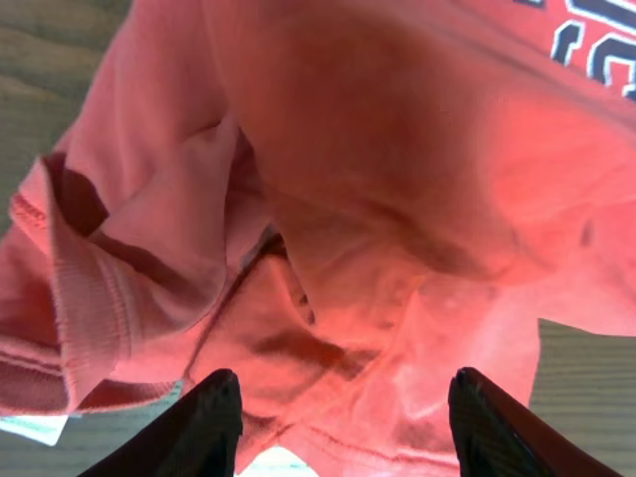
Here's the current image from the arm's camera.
- Was the camera aimed too far right to have the white tag near (41, 428) centred?
- Yes.
- Turned upside down, would this picture show the white tag near (41, 428) on the gripper's left?
- No.
